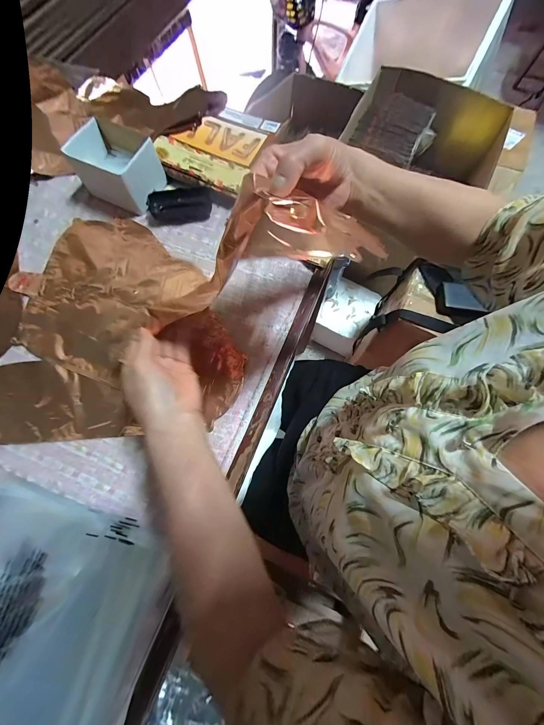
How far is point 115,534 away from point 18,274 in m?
0.440

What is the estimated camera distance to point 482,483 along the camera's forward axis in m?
0.164

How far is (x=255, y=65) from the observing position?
5.833 ft

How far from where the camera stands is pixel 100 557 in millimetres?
324

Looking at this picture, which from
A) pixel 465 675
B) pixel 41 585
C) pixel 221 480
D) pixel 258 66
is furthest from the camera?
pixel 258 66

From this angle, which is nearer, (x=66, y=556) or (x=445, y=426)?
(x=445, y=426)

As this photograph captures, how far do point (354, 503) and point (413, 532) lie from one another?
0.051 metres

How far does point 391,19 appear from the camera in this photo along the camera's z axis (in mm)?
999

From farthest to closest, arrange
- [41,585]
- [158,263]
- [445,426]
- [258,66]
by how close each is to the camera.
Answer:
[258,66] → [158,263] → [41,585] → [445,426]

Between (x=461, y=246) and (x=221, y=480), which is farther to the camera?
(x=461, y=246)

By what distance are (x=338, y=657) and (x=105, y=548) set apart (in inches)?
11.06

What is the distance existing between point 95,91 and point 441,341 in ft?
2.642

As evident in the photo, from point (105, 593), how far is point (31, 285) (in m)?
0.466

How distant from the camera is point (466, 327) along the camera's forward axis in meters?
0.242

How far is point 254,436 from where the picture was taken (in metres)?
0.368

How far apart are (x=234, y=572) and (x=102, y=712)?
210mm

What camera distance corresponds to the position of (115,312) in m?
0.441

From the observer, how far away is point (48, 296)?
0.447 m

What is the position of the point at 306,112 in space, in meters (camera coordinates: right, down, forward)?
(0.136, -0.995, 1.084)

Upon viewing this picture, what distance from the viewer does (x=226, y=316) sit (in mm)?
431

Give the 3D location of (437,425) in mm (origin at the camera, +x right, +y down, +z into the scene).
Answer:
(127, 48, 208)

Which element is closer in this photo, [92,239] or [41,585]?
[41,585]

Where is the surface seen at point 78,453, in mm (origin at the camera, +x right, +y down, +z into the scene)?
(-267, 126, 375)
